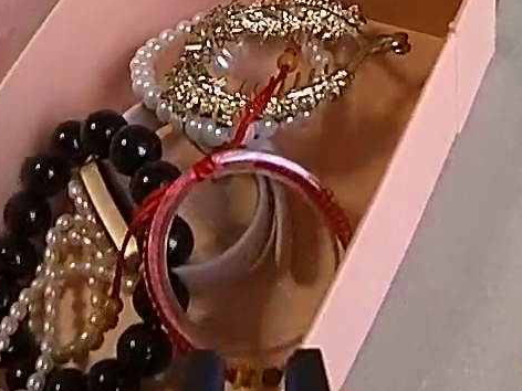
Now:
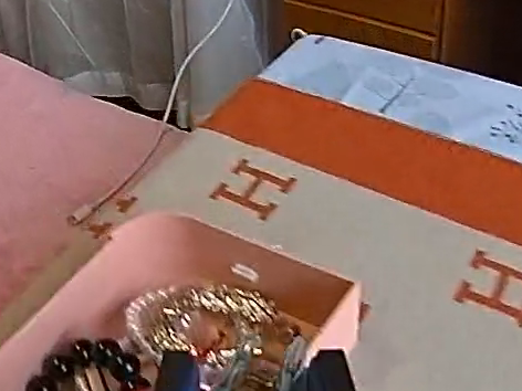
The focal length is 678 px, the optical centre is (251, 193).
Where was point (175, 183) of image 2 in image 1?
out of view
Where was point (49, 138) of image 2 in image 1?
out of view
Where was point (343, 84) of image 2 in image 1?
out of view
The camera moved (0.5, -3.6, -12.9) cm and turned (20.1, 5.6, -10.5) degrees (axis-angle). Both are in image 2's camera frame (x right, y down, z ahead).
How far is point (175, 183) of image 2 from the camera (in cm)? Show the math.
Same point in image 1: out of view, so can't triangulate
Estimated depth ~ 46.4 cm
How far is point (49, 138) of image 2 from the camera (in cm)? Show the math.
Same point in image 1: out of view, so can't triangulate
Estimated depth ~ 74.2 cm
